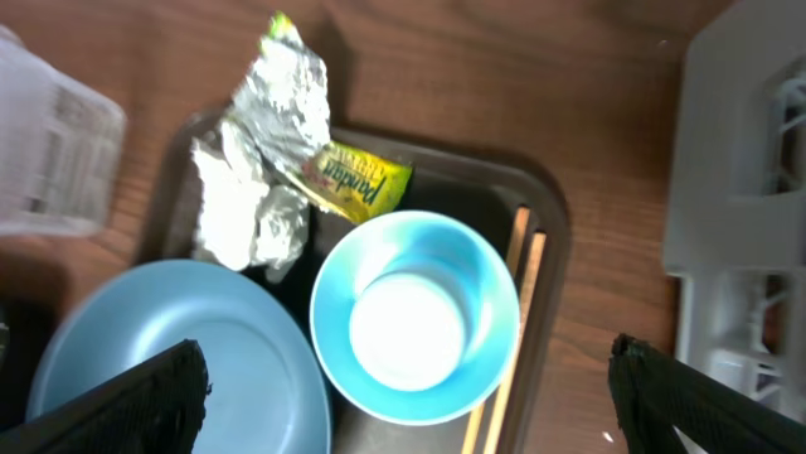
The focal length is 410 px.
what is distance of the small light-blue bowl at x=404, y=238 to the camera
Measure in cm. 25.1 cm
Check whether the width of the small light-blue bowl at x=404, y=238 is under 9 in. yes
